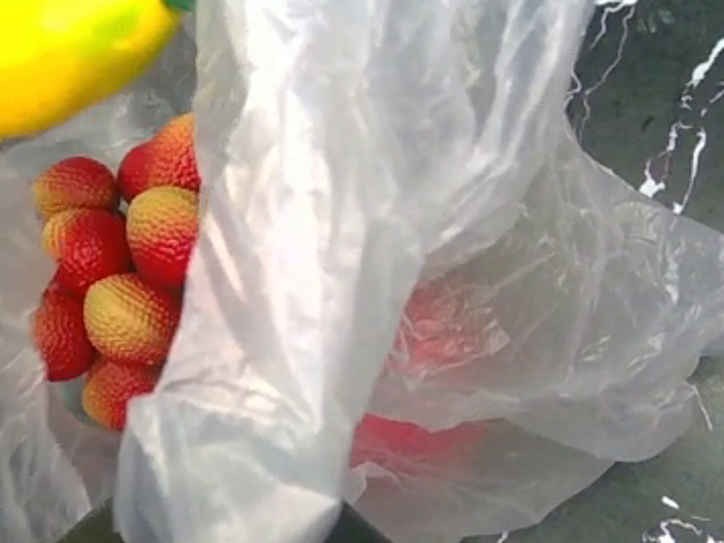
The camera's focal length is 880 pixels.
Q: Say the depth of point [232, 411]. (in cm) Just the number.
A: 9
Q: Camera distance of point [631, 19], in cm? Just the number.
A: 38
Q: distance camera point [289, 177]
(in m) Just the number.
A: 0.09
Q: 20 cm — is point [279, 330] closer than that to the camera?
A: Yes.
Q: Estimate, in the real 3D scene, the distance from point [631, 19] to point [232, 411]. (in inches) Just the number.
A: 13
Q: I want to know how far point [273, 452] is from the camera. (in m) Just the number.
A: 0.08
